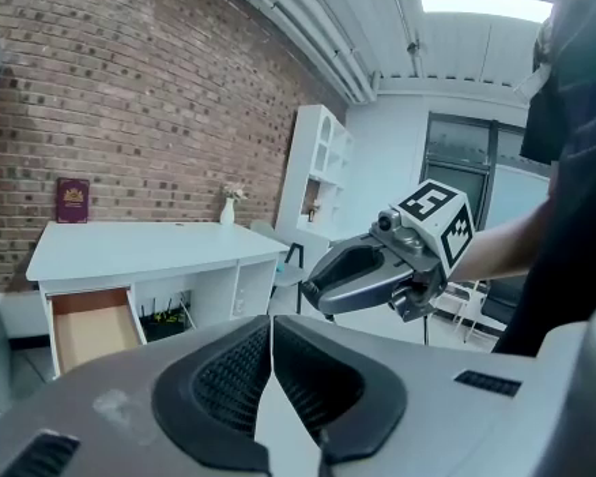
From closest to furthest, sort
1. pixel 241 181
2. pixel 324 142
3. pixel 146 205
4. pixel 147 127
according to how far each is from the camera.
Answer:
1. pixel 147 127
2. pixel 146 205
3. pixel 241 181
4. pixel 324 142

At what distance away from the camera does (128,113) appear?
0.74 meters

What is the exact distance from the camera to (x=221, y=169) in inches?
54.03

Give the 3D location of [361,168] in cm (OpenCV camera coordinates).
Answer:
(87.1, -92.7, 267.7)

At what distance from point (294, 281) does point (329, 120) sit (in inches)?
59.51

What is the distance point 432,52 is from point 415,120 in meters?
0.88

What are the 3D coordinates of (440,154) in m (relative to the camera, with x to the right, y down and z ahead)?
(1.896, -1.034, 2.362)

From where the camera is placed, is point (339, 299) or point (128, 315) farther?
point (128, 315)

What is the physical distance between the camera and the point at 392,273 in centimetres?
20.7

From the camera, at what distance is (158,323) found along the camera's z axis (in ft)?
3.94

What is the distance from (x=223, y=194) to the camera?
146.1 centimetres

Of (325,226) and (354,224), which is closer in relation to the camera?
(325,226)

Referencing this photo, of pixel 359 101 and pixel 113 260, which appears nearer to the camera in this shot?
pixel 113 260

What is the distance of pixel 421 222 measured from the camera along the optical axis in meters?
0.21

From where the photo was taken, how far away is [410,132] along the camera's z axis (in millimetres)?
2368

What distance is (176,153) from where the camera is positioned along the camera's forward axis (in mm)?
1055

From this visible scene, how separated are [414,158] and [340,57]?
4.894ft

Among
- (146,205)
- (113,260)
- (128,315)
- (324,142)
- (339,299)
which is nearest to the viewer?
(339,299)

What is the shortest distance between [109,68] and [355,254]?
1.34m

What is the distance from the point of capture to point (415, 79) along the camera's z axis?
7.057ft

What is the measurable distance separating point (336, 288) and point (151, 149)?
124.5cm

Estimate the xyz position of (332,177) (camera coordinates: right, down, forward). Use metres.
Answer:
(0.389, -0.655, 2.206)

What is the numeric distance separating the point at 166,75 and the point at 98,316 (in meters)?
1.28
